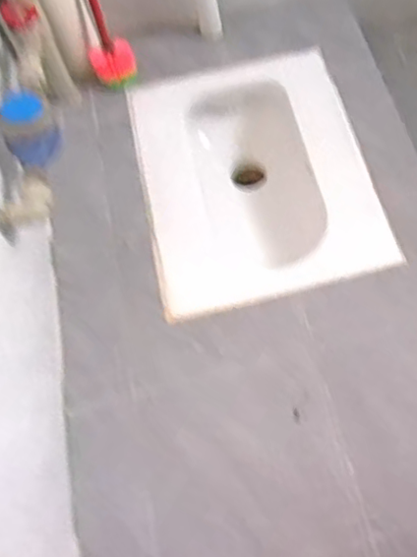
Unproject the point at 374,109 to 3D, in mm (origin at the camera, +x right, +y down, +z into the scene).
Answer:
(343, -347, 1225)

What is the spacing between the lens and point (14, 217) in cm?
95.6

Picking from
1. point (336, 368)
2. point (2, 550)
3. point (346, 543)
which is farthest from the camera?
point (336, 368)

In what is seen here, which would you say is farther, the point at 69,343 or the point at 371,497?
the point at 69,343

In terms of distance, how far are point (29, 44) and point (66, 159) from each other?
0.211m

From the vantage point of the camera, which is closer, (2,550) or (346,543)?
(2,550)

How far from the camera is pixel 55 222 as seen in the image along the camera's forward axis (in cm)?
118.2

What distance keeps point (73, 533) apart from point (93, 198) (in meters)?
0.595

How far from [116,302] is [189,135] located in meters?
0.459

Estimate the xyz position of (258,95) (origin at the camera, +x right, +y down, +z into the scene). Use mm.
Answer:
(116, -409, 1373)

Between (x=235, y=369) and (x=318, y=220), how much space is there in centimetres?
32.8

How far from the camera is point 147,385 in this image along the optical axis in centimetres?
99.8

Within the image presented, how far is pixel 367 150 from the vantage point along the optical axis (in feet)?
3.852

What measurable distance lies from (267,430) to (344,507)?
16.0 centimetres

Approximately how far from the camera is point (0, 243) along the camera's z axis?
0.938m

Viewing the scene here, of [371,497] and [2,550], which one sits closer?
[2,550]

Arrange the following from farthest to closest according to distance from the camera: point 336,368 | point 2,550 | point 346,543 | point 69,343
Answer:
point 69,343 → point 336,368 → point 346,543 → point 2,550

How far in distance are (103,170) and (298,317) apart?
49.4cm

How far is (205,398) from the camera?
0.970 meters

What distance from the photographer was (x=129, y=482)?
93.2 centimetres

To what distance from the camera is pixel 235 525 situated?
2.876ft

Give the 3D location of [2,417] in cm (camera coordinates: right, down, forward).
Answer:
(-25.1, 17.4, 80.3)

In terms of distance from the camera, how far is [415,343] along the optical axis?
0.968 metres
